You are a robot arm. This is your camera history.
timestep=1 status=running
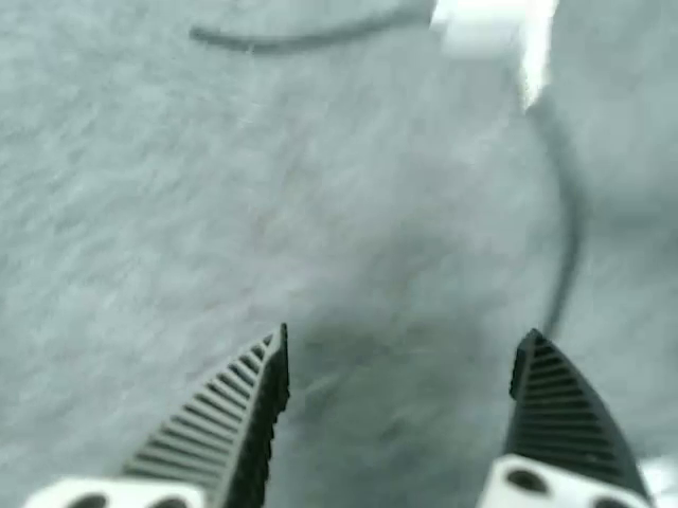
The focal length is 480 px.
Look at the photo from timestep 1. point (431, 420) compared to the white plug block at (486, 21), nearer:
point (431, 420)
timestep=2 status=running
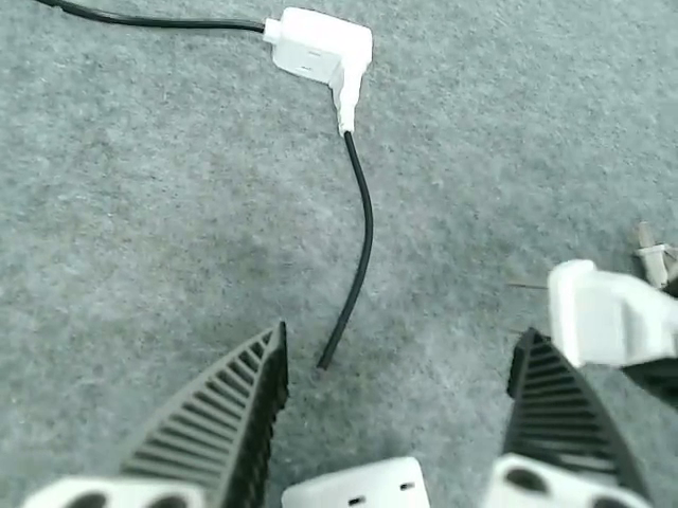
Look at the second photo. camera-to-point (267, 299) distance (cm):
19.9
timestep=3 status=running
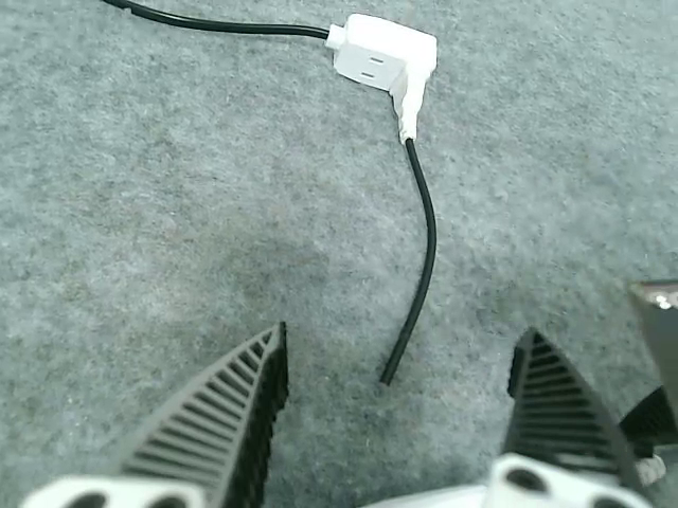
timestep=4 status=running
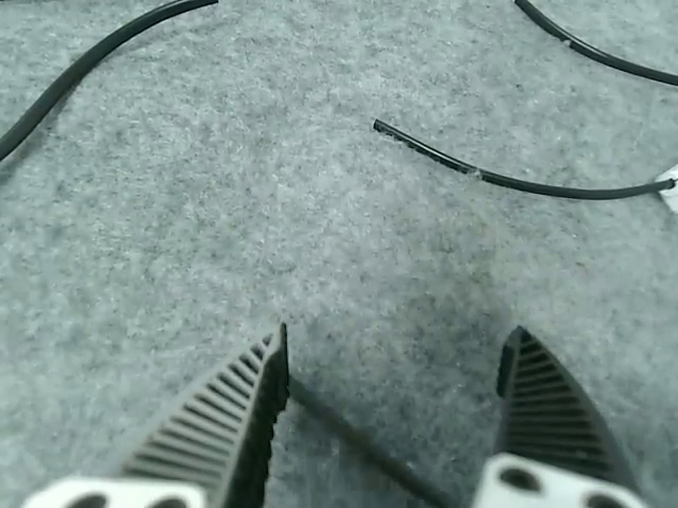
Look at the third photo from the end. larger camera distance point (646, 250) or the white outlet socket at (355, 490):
point (646, 250)
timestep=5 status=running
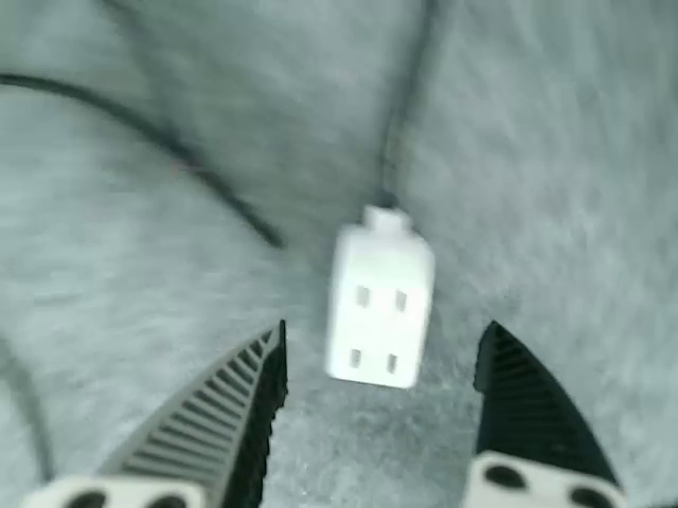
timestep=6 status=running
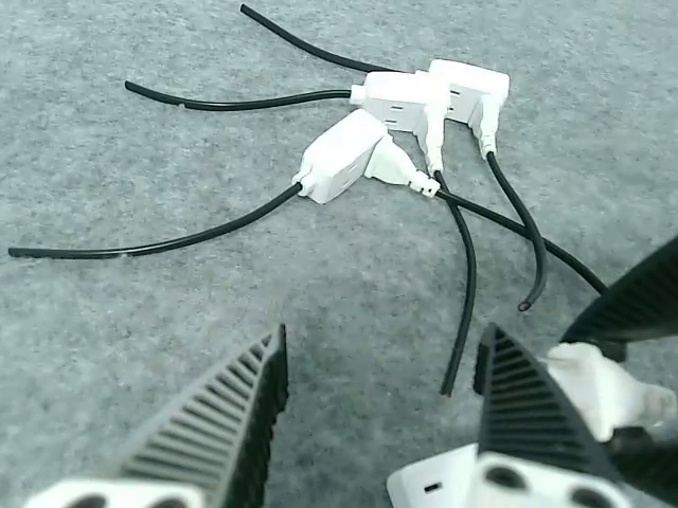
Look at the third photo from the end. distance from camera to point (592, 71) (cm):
24.0
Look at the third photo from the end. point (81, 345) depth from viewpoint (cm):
15.2
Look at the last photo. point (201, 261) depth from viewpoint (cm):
21.2
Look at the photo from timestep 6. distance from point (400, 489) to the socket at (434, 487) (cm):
1.1
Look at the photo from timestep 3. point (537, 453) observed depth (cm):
9.4
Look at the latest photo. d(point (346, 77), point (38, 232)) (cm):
20.3
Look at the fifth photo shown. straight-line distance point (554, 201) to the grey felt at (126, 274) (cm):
15.1
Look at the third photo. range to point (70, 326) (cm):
15.4
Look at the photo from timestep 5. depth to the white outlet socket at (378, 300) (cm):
15.0
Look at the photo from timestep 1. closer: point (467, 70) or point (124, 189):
point (124, 189)
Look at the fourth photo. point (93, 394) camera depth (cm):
14.7
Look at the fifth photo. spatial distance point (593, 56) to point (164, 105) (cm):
13.3
